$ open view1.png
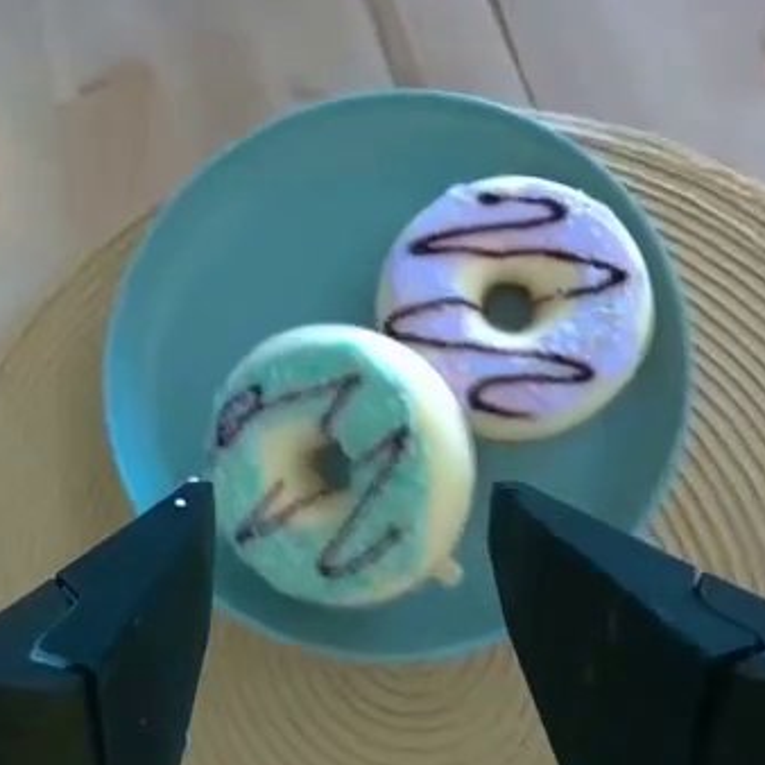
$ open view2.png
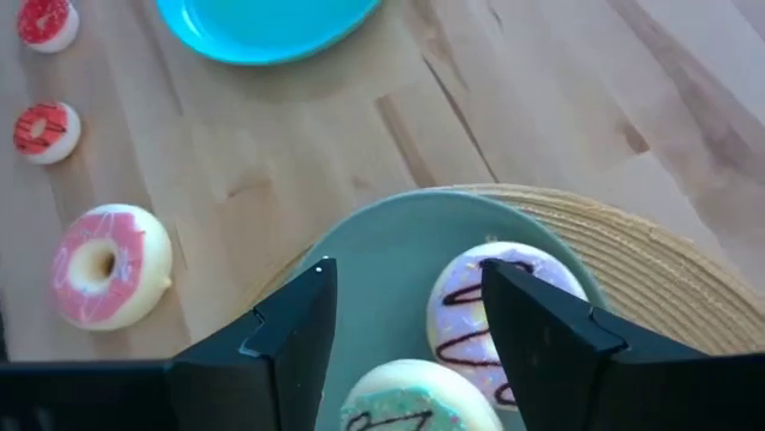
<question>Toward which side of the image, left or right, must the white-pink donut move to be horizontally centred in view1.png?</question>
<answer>left</answer>
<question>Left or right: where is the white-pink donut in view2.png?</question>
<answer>left</answer>
